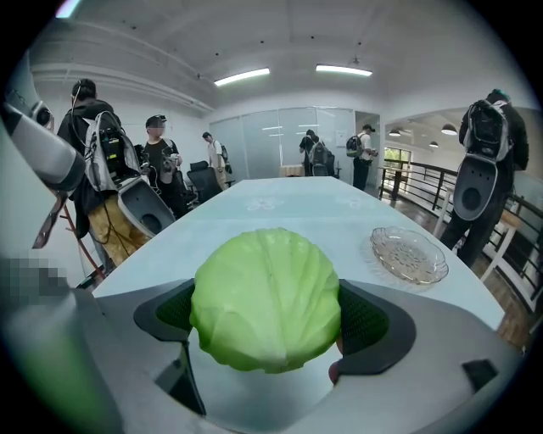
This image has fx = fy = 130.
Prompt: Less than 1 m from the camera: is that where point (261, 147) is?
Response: nope

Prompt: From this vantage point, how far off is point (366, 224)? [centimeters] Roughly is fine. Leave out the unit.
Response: 29

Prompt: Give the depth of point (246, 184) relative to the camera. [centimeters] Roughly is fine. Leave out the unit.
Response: 92

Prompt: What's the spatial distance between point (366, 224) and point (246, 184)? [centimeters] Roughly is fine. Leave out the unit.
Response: 81

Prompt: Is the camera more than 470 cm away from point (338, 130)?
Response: nope

